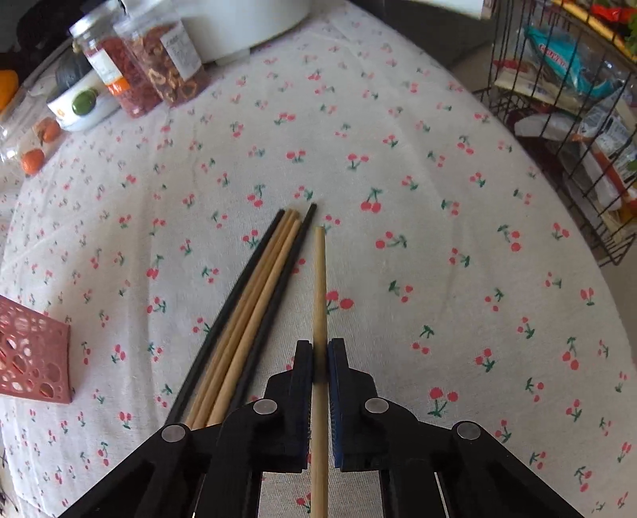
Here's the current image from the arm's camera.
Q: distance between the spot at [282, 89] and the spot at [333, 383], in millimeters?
roughly 249 millimeters
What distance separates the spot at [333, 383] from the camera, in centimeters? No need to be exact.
Its depth is about 9 centimeters.
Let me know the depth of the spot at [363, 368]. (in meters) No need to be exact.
Close to 0.14 meters.
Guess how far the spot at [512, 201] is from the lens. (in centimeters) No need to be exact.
16 centimeters, roughly.
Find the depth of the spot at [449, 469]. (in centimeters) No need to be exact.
6 centimeters or so.
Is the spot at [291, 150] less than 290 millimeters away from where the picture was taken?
yes
